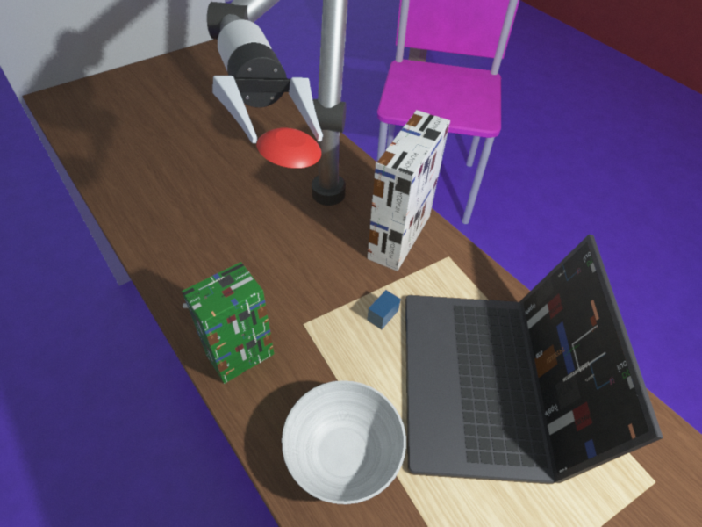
A string stretched from the block at column 383, row 309 to the bowl at column 344, row 442 would measure 218 millimetres.
A string stretched from the box at column 231, row 321 to the laptop at column 525, row 380 would measure 452 millimetres.
A string stretched from the surface at column 33, row 372 to the surface at column 319, row 431 would measure 1317 millimetres.
A string stretched from the surface at column 465, row 305 to the surface at column 517, row 426 would measure 217 millimetres.
A string stretched from the surface at column 486, row 336 to the surface at column 441, row 323 would measure 75 millimetres.
The block at column 383, row 309 sits 819 millimetres from the camera.
The laptop at column 525, row 380 is farther from the camera than the box at column 231, row 321 by 101 millimetres.
